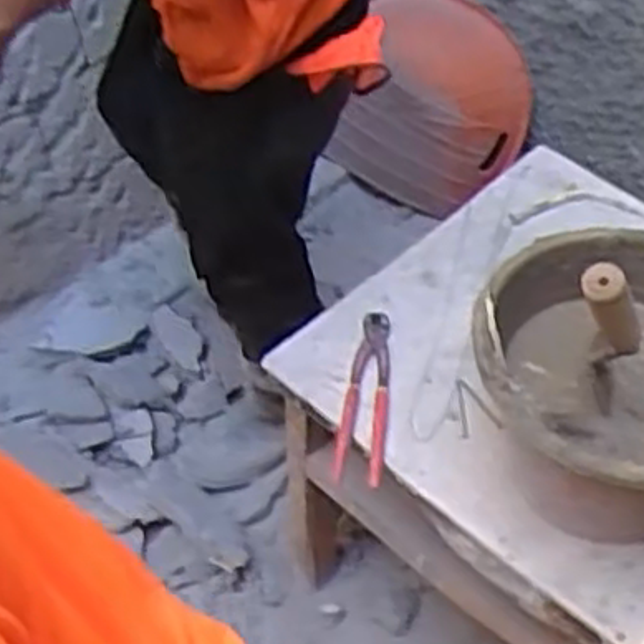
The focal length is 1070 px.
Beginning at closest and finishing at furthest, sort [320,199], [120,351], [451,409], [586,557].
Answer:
[586,557] < [451,409] < [120,351] < [320,199]

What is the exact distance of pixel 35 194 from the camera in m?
1.73

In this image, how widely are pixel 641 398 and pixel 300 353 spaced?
36.7 centimetres

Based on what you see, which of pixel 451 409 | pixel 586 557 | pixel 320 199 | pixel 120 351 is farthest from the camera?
pixel 320 199

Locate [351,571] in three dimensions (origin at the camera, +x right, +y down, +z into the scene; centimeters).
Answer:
(4.4, 37.0, 157.4)

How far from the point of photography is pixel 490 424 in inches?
44.10

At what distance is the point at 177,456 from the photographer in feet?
5.59

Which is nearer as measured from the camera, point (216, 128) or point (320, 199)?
point (216, 128)

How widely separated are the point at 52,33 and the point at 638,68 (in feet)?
2.98

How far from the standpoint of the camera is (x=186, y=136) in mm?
1132

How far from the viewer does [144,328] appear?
5.933 feet

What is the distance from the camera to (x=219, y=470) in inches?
66.59

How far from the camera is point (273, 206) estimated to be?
1193 mm

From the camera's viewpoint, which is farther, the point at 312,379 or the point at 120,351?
the point at 120,351

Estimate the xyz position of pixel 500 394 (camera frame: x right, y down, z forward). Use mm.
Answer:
(150, 61, 897)

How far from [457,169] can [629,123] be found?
0.31 m

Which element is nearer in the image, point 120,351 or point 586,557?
point 586,557

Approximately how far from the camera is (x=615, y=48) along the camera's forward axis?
67.53 inches

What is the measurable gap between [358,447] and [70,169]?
860mm

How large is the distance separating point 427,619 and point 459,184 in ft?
2.68

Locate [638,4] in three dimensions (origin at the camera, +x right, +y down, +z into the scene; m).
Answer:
(0.476, -0.478, 1.613)

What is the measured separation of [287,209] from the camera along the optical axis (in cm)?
119.3

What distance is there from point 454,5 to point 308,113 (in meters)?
0.91
